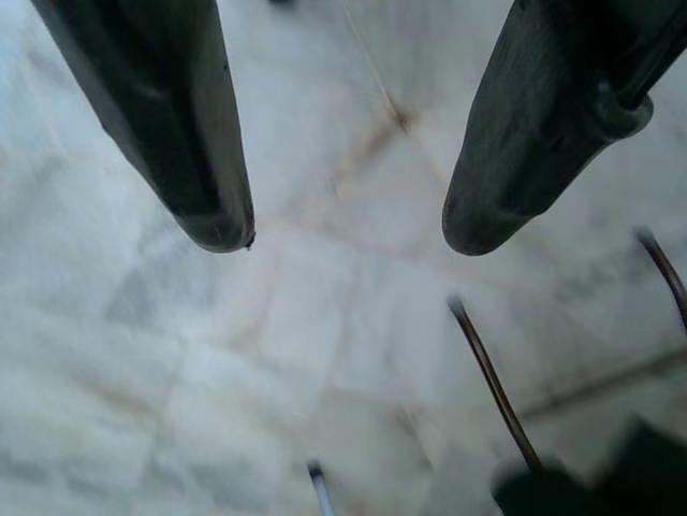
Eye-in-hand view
Prompt: How far does the point at (56, 468) lie from the point of view of this shot?
A) 168.8 cm
B) 78.8 cm
C) 17.1 cm
D) 36.7 cm
Response: B)

Prompt: Which of the point at (408, 466) or the point at (403, 112) is the shorter distance from the camera?
A) the point at (403, 112)
B) the point at (408, 466)
Response: A)

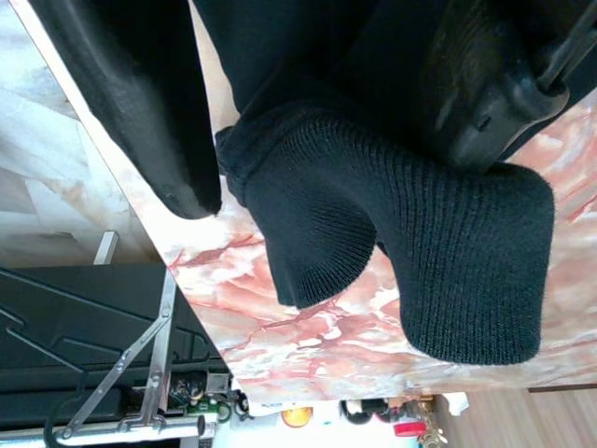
Prompt: How far does the point at (67, 178) lie from the point of view of this shot?
A) 251.4 cm
B) 119.8 cm
C) 27.2 cm
D) 57.1 cm
Response: B)

Prompt: Which of the point at (225, 388) or the point at (379, 184) is the shorter distance from the camera?
A) the point at (379, 184)
B) the point at (225, 388)
Response: A)

